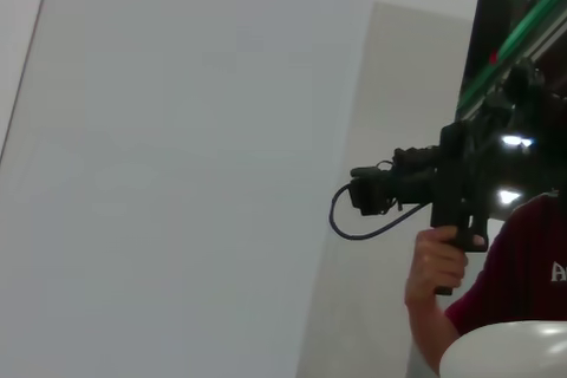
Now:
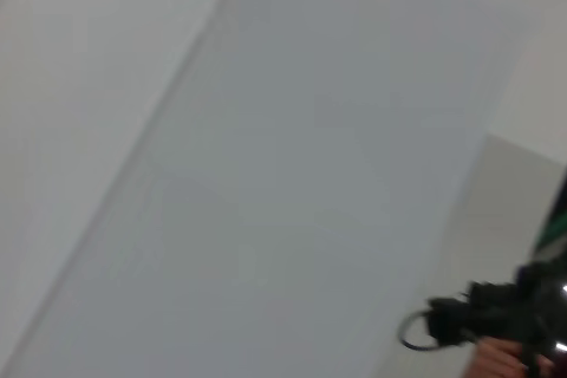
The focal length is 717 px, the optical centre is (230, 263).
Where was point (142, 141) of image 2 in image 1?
[23, 102]
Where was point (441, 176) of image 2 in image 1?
[340, 67]
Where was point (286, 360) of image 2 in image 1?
[228, 292]
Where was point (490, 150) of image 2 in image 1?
[394, 22]
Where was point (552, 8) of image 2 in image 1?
out of view
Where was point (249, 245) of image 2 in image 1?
[163, 185]
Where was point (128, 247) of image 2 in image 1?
[38, 217]
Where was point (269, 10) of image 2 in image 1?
out of view
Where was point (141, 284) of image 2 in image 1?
[62, 251]
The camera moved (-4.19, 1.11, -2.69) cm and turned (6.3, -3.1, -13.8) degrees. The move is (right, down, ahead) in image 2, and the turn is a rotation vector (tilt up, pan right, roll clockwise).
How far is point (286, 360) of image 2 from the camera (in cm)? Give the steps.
Match in image 1: (228, 292)
Lens distortion: small
Corrected for the turn = (228, 292) rotated by (-6.3, 3.1, 13.8) degrees = (250, 374)
Disparity in x = 250 - 286 = -36 px
Pixels from centre = 250 - 230 = 20 px
Depth = (focal length · move right - pixels from centre · move ahead) / disparity = (717 · (-4.19) - 20 · (-2.69)) / (-36) = (-3004.23 - (-53.8)) / (-36) = -2950.43 / (-36) = 82.0 cm
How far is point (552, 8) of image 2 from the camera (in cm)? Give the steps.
Match in image 1: out of view, so can't triangulate
Depth ≈ 152.2 cm
